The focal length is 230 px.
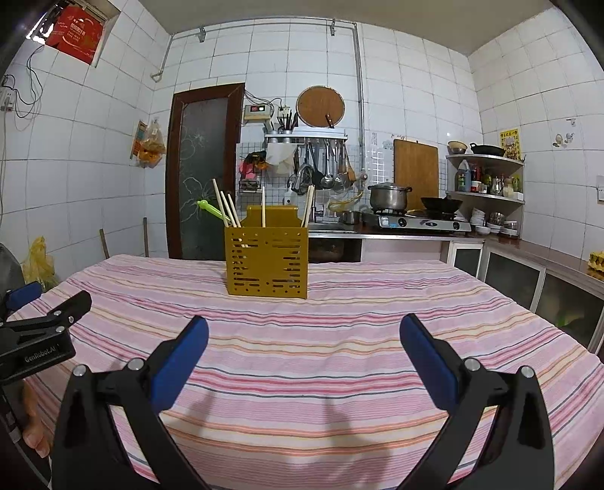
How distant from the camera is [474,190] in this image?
149.1 cm

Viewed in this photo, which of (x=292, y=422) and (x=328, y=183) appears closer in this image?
(x=292, y=422)

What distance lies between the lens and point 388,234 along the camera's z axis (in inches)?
46.14

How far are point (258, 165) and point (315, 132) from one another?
0.479m

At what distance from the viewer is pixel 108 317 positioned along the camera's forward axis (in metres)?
0.272

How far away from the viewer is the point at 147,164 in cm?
156.8

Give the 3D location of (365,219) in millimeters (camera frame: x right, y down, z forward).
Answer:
(420, -193, 1528)

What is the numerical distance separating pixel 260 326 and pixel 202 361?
0.338ft

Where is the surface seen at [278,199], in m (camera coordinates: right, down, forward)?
(-0.178, -0.353, 1.679)

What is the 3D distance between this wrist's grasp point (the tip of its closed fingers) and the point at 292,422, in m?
0.116

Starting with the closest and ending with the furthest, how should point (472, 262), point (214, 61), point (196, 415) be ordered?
point (196, 415) < point (472, 262) < point (214, 61)

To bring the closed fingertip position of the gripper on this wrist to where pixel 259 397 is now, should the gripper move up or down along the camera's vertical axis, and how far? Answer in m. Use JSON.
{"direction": "down", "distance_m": 0.105}

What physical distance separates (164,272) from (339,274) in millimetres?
426

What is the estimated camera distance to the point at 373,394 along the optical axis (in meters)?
0.185

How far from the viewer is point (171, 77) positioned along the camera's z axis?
1.404m

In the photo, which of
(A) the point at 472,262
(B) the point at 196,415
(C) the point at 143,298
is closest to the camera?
(B) the point at 196,415

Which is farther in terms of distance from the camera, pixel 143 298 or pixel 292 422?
pixel 143 298

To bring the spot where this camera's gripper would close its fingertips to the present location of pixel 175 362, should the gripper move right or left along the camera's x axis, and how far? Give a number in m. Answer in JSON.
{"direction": "left", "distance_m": 0.049}

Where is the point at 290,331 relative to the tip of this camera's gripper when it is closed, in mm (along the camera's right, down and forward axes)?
(-19, 78, 173)

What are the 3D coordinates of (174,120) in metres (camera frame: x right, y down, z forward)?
(-1.076, -1.071, 1.516)

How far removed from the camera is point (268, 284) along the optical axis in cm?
41.8

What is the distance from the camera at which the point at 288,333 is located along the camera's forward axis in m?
0.298

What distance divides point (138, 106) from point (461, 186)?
2.755 meters

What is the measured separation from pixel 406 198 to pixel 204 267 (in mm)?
1223

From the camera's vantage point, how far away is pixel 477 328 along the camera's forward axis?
26.2 centimetres

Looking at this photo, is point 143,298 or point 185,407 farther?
point 143,298

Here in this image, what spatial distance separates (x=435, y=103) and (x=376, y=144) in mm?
800
